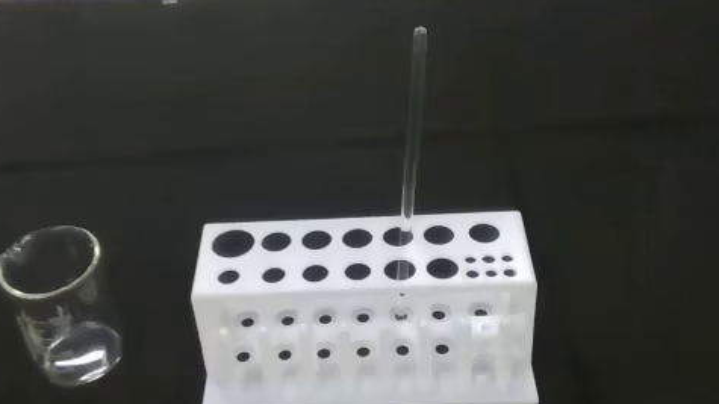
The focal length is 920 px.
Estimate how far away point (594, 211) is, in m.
0.784
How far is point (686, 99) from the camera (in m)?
0.904
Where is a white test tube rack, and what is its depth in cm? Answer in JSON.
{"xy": [368, 312], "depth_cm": 62.2}
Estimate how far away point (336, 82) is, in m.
0.961
